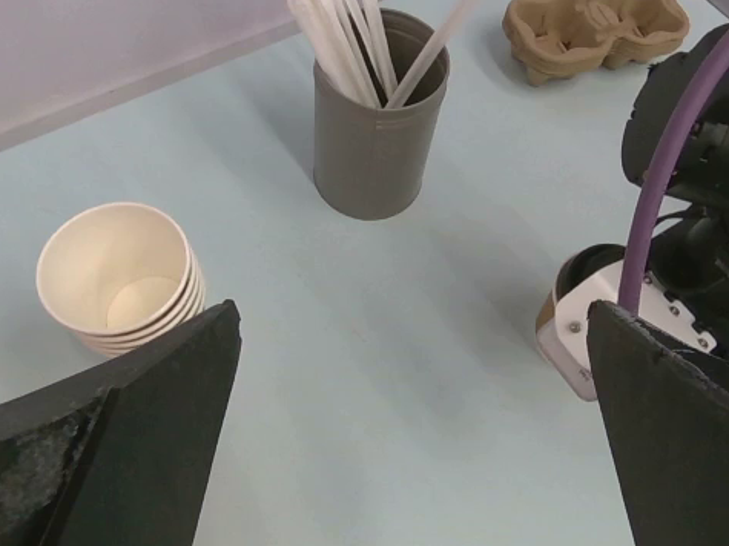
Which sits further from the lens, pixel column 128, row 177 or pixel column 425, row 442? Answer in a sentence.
Comparing how far pixel column 425, row 442 and pixel column 128, row 177 are from the camera, the farther is pixel column 128, row 177.

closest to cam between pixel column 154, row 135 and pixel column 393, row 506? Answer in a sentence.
Of the two, pixel column 154, row 135 and pixel column 393, row 506, the one nearest the camera is pixel column 393, row 506.

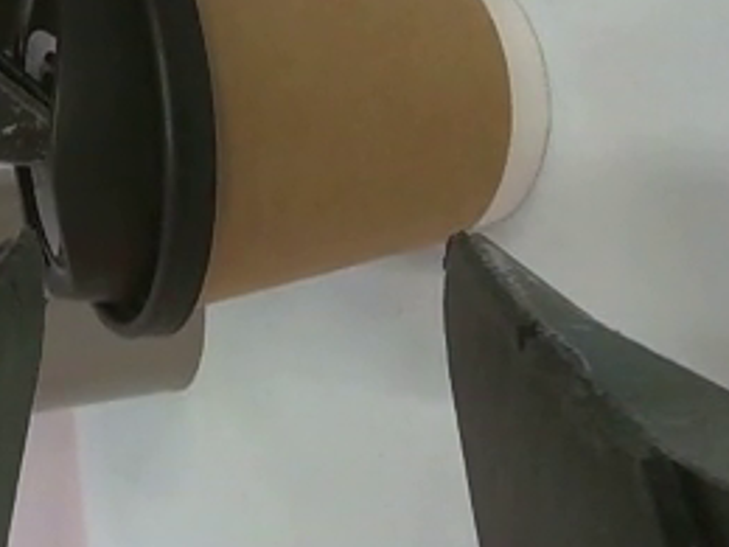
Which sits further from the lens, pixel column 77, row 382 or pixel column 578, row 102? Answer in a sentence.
Comparing how far pixel column 578, row 102 and pixel column 77, row 382 are from the camera, the farther is pixel column 77, row 382.

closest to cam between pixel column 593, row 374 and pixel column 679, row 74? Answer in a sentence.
Of the two, pixel column 593, row 374 and pixel column 679, row 74, the one nearest the camera is pixel column 593, row 374.

